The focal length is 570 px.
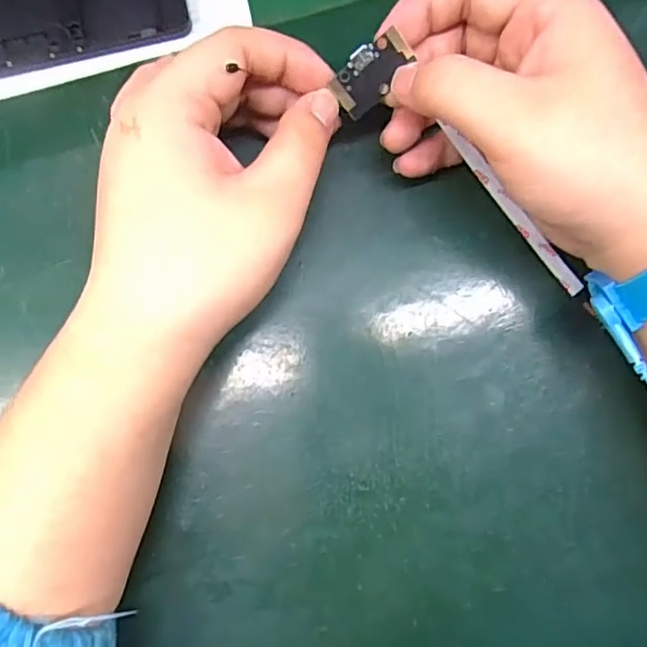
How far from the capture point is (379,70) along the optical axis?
0.247 metres

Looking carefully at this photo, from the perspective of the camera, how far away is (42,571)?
20.7 cm

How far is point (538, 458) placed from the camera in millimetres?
279

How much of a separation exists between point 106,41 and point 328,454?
24.6 cm

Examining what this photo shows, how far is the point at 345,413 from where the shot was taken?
28.1cm

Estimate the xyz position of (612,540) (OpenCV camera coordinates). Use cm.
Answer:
(13.9, 10.4, 27.4)

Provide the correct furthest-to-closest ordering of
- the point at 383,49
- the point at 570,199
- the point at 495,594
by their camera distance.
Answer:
1. the point at 495,594
2. the point at 383,49
3. the point at 570,199

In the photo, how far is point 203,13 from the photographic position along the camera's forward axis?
0.311 m

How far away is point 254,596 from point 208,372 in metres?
0.109

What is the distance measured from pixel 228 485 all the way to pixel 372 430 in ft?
0.245

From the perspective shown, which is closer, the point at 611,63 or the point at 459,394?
the point at 611,63

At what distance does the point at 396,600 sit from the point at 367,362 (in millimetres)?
114

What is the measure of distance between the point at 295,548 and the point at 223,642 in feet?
0.179

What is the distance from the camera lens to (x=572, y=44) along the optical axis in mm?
214

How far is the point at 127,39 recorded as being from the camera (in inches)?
11.97

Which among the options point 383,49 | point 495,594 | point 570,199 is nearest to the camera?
point 570,199

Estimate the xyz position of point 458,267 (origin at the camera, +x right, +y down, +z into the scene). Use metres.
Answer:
(0.068, -0.028, 0.287)

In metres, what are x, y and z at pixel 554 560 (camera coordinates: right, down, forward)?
(0.111, 0.114, 0.274)

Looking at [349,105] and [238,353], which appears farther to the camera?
[238,353]

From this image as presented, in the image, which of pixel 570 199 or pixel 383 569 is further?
pixel 383 569

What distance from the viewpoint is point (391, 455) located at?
0.913 feet

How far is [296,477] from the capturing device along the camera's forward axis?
278 mm

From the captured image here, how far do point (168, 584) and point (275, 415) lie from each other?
0.094 metres
